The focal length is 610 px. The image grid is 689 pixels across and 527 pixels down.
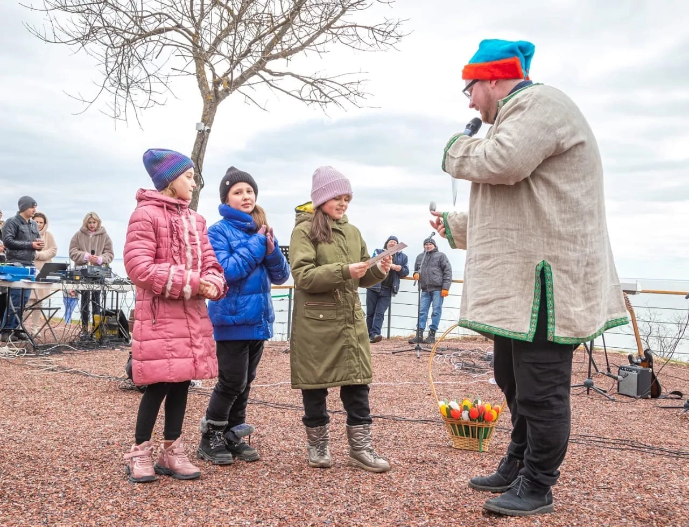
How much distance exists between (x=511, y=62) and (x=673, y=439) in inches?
122

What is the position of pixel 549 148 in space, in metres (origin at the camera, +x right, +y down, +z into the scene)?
(0.74, -0.41, 2.19)

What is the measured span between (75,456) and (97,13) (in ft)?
14.7

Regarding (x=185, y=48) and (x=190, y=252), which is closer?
(x=190, y=252)

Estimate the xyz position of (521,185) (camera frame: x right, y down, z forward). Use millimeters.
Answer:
(665, -293, 2303)

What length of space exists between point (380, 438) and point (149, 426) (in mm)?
1510

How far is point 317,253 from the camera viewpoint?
311 cm

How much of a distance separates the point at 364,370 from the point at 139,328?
1.09 metres

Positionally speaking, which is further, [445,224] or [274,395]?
[274,395]

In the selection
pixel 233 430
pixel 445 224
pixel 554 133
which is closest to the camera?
pixel 554 133

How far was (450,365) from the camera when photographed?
7953 millimetres

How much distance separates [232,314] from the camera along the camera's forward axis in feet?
10.6

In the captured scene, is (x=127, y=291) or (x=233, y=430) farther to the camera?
(x=127, y=291)

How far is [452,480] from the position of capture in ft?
9.64

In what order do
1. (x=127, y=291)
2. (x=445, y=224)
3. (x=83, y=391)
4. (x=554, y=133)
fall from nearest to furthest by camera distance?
(x=554, y=133)
(x=445, y=224)
(x=83, y=391)
(x=127, y=291)

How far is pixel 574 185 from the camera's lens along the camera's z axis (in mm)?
2268

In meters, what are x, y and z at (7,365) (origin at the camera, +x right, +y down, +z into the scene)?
(-3.67, 1.11, 6.68)

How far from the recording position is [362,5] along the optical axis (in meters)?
6.61

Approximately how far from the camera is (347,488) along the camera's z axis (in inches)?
110

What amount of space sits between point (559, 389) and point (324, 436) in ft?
4.36

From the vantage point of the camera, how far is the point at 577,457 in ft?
11.3

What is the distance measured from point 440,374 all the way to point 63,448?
4.63 metres

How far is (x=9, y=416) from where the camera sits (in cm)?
432
